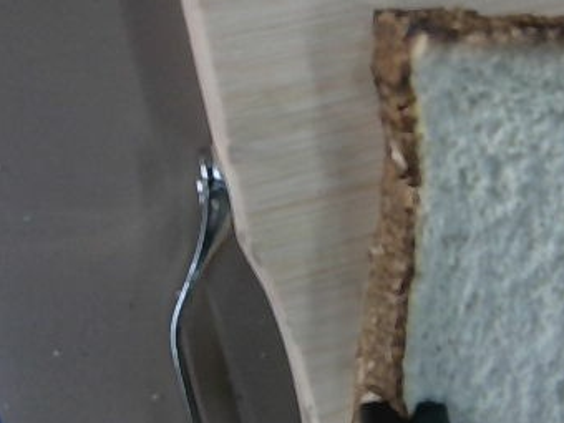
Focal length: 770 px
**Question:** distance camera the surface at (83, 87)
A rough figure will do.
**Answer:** Roughly 14 cm.

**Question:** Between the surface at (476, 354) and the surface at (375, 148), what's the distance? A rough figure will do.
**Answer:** Looks like 4 cm.

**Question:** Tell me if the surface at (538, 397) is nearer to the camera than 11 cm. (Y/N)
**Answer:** N.

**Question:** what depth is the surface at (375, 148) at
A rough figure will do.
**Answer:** The depth is 14 cm.

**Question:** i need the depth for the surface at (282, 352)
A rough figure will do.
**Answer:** Approximately 17 cm.

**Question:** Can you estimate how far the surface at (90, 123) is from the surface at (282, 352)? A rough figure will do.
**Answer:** About 6 cm.

